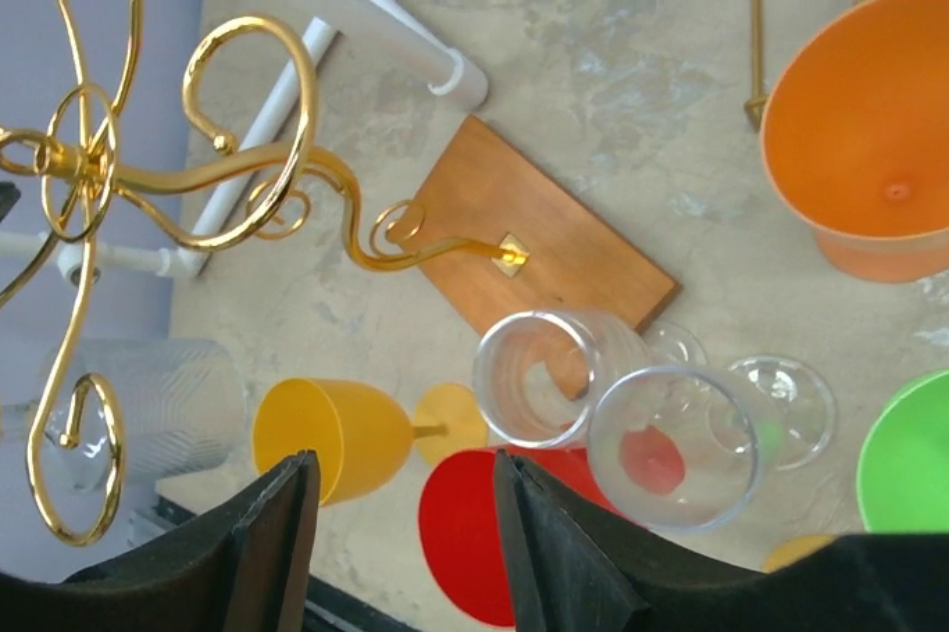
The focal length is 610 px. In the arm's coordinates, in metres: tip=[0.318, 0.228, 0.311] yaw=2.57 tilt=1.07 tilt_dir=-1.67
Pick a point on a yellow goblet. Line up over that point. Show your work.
Yellow goblet: pixel (368, 452)
Where the gripper would land: (709, 413)
Offset right in the picture ≈ -0.158 m
Offset up in the picture ≈ -0.023 m
Picture right, in the arm's axes = (cos(yaw), sin(yaw)) = (cos(2.57), sin(2.57)) = (-0.841, 0.541)
Picture up, in the arm's axes = (-sin(yaw), cos(yaw)) = (-0.541, -0.841)
Move = offset right · picture right + offset up · picture up = -0.158 · (-0.841, 0.541) + (-0.023) · (-0.541, -0.841) = (0.145, -0.066) m
Target = tip + move = (0.318, 0.228) + (0.145, -0.066) = (0.463, 0.162) m
Length of the move = √(0.145² + (-0.066)²) = 0.159 m
Lined up to begin with (within 0.02 m)? 0.159 ≥ 0.02, so no
